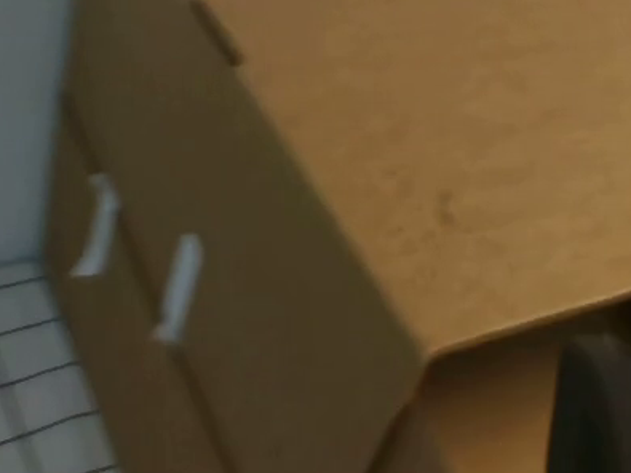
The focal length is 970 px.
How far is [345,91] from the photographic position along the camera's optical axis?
365 mm

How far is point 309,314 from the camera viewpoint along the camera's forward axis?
0.333 metres

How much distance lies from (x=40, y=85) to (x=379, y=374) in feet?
1.103

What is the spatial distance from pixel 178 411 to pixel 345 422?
16.0 centimetres

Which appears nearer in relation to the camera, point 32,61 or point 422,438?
point 422,438

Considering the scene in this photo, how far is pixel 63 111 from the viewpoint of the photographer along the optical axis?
1.831ft

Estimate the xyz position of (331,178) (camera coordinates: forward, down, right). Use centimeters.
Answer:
(32.6, -2.0, 0.5)

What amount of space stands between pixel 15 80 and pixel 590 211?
13.45 inches

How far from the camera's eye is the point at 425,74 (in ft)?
1.262

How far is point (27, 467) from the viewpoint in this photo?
555 mm

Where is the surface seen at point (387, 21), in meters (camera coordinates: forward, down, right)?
(0.408, -0.091, 0.030)

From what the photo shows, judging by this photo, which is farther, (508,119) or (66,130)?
(66,130)

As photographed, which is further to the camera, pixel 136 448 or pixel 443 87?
pixel 136 448

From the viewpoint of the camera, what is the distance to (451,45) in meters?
0.405

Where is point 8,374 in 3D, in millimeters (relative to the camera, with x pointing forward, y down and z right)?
(598, 85, -189)

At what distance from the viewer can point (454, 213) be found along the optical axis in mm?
326

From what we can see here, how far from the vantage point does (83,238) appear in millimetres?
561

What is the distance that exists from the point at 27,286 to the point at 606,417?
598 mm

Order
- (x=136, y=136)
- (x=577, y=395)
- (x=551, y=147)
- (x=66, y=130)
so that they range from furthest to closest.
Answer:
(x=66, y=130)
(x=136, y=136)
(x=551, y=147)
(x=577, y=395)

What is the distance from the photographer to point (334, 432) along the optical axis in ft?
1.078

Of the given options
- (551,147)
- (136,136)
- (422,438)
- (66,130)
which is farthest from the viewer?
(66,130)

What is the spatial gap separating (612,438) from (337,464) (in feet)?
0.796

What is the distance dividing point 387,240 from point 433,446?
6.4cm
